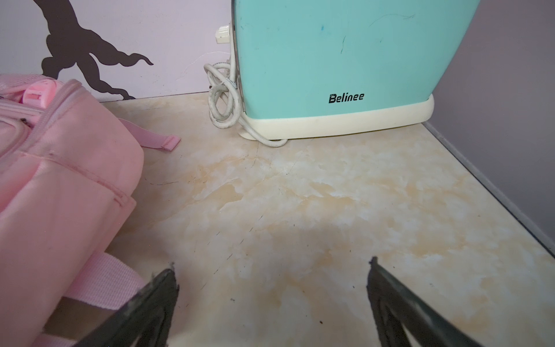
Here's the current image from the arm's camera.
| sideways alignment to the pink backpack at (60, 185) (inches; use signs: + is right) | -4.9 |
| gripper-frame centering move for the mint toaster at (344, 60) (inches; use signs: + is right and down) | +2.9, -3.6 |
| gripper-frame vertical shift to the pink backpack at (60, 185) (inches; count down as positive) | -1.2 |
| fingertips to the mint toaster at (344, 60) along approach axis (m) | 0.180 |
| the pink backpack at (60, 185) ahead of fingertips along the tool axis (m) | 0.030 |
